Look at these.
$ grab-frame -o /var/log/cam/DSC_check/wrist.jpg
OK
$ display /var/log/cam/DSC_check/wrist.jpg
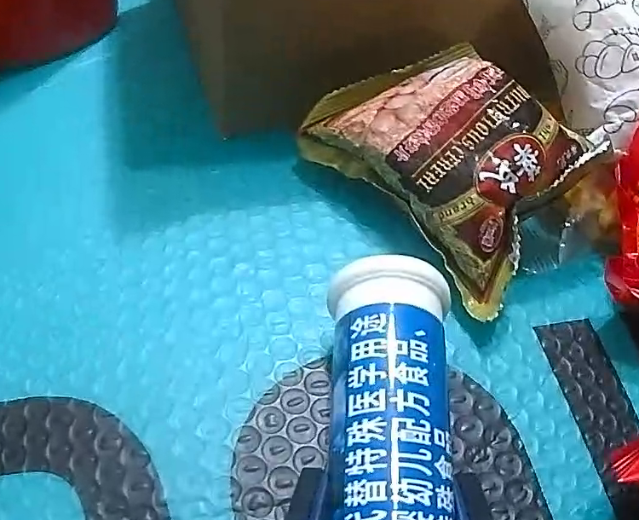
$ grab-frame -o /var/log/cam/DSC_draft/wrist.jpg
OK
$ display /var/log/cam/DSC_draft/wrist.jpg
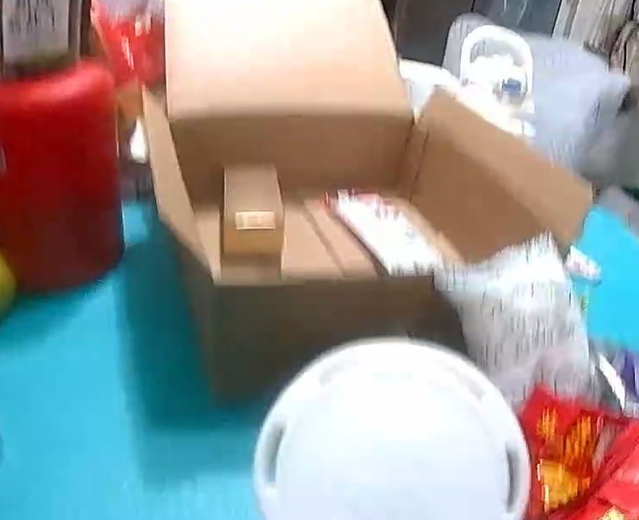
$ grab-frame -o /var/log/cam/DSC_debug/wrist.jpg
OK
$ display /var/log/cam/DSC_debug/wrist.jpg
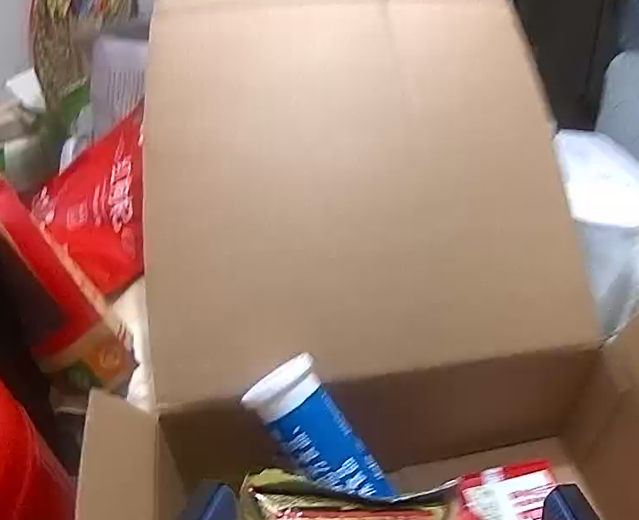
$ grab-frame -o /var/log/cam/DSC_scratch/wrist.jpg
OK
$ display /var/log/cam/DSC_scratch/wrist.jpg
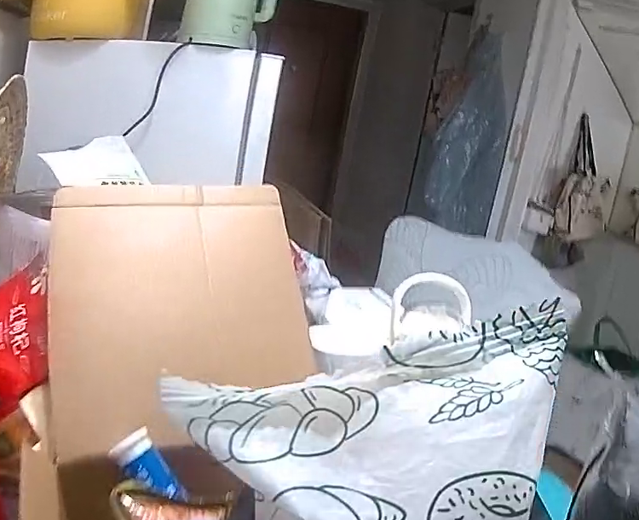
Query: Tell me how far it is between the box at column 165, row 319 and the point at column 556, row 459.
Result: 146.7cm
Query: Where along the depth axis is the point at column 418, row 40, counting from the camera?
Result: 319.8cm
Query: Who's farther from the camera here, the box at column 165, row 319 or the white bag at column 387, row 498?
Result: The box
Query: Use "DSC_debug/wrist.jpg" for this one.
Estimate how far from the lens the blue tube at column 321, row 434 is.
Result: 19.9cm
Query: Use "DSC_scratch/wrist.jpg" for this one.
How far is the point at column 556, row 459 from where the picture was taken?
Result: 144.6cm
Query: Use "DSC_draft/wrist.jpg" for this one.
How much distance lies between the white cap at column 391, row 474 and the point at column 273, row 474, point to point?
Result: 1.6cm
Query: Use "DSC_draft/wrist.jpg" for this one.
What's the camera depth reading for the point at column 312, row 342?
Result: 27.6cm
